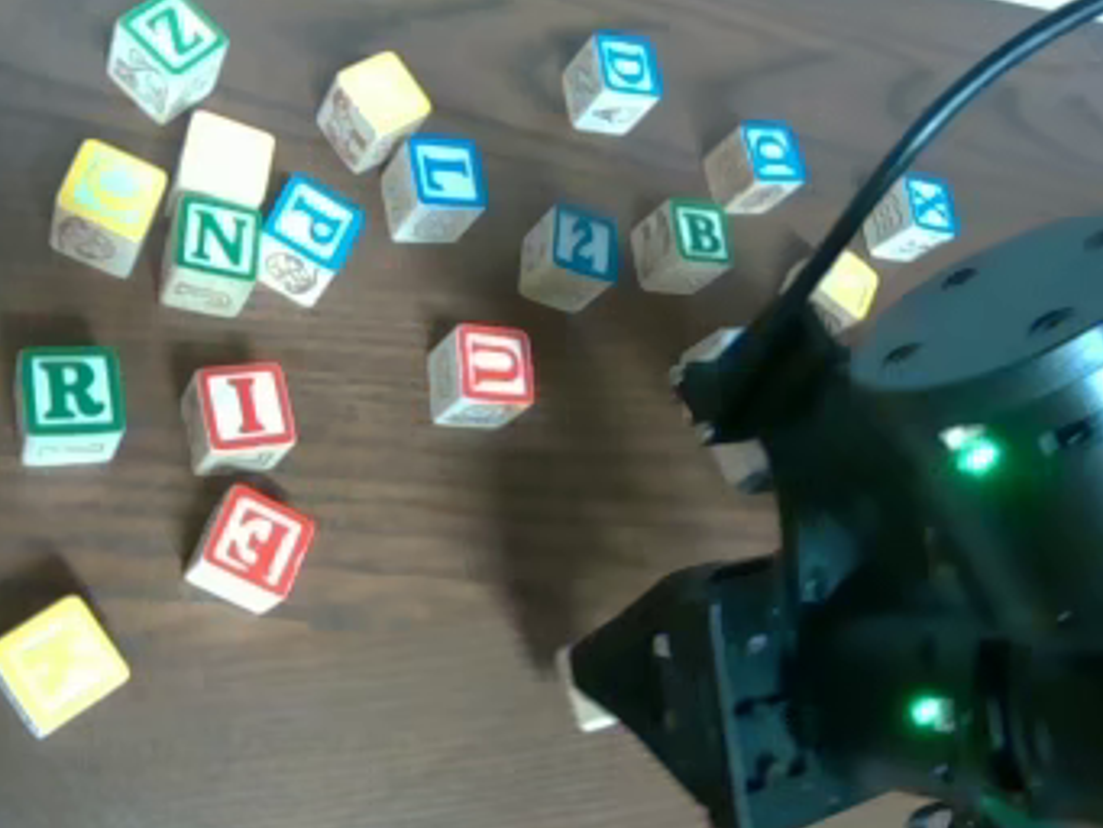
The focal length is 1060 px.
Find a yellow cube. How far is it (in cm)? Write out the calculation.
Location: (56, 664)
Edges: (7, 697), (104, 633)
Span in pixels = √((104 - 7)² + (697 - 633)²) = 116 px
Actual span ≈ 3.2 cm
Depth = focal length × actual span / span in pixels = 1060 × 3.2 / 116 = 29.2 cm
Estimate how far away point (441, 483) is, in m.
0.408
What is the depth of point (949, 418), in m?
0.172
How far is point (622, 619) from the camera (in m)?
0.325
